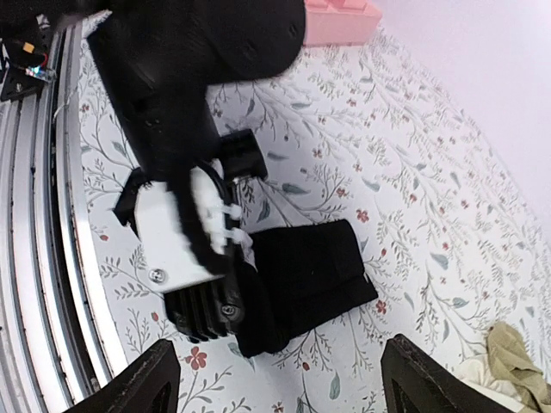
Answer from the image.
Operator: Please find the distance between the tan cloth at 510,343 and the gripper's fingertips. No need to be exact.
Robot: About 15in.
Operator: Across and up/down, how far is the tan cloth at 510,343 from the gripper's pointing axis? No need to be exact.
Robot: Right by 12in, down by 8in.
